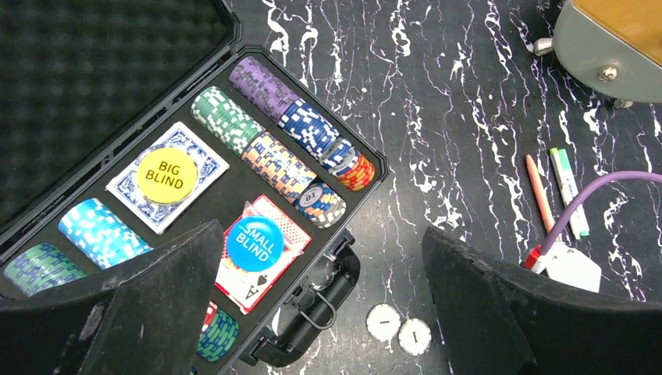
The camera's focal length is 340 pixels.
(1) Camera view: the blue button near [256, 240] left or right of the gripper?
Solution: left
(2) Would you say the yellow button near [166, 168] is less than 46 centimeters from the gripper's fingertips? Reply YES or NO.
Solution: YES
